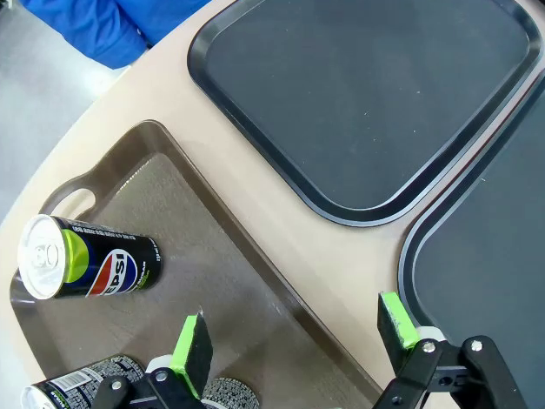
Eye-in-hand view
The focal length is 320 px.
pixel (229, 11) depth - 28.2 centimetres.
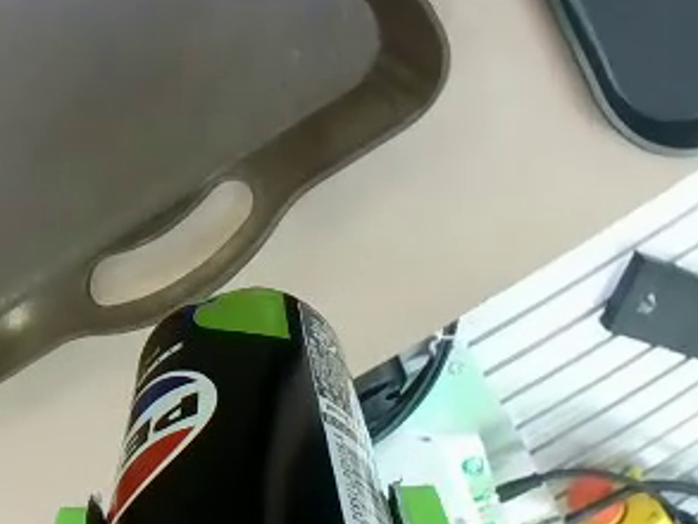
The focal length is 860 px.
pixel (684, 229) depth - 59.9 centimetres.
